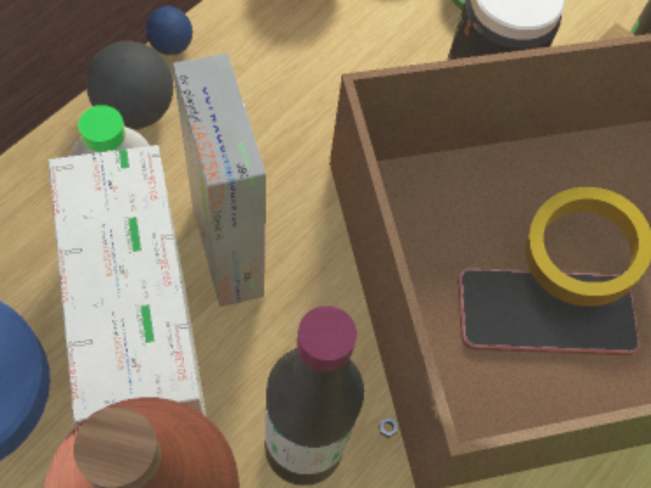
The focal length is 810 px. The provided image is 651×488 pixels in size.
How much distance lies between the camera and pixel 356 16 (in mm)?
820

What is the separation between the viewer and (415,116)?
690 mm

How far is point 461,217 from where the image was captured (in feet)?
2.349

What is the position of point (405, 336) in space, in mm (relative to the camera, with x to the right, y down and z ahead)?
(56, 65, 564)

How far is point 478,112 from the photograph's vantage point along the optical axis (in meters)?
0.706

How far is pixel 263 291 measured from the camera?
658 mm

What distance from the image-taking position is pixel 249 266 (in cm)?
61.3

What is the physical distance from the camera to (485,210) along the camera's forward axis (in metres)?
0.721

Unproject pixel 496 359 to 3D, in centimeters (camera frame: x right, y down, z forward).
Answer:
(13.9, 9.4, 65.5)

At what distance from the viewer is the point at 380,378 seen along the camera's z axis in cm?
64.3

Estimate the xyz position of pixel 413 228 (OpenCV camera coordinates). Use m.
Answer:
(0.077, -0.013, 0.707)

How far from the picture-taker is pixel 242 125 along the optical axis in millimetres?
524
